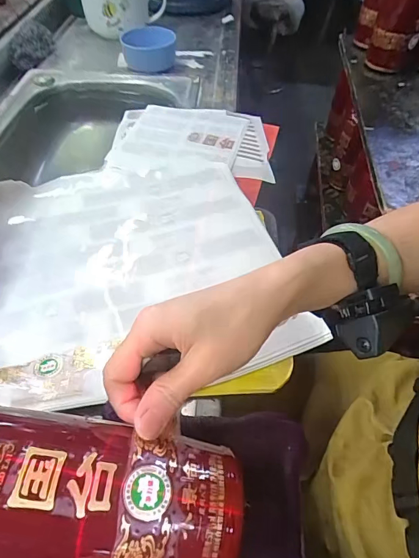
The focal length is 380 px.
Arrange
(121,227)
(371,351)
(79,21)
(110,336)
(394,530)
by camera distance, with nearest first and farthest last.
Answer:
(371,351) < (394,530) < (110,336) < (121,227) < (79,21)

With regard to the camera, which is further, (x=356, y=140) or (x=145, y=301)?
(x=356, y=140)

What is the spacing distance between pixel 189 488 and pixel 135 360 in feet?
0.259

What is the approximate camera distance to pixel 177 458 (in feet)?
0.724

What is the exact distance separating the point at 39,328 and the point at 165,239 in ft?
0.555

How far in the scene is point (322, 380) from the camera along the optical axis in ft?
1.602

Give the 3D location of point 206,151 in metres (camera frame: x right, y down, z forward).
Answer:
(-0.004, -0.194, 0.584)

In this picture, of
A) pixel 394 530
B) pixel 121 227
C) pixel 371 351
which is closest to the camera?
pixel 371 351

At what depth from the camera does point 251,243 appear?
17.82 inches

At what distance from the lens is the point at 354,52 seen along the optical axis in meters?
0.804

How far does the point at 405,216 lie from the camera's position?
1.105 ft

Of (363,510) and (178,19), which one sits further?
(178,19)

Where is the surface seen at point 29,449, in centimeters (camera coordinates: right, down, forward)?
(-9.3, 8.8, 19.8)

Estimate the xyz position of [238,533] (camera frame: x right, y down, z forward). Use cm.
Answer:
(1.7, 14.9, 22.4)

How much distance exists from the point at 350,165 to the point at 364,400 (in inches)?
21.34

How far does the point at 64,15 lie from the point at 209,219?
2.739 feet

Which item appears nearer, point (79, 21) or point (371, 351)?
point (371, 351)

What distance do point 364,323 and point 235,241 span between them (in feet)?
0.704

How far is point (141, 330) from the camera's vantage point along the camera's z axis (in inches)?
9.32

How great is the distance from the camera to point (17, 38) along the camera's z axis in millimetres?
777

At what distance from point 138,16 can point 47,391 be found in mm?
845

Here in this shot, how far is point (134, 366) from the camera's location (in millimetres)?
242

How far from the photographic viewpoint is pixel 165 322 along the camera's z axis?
0.771 ft
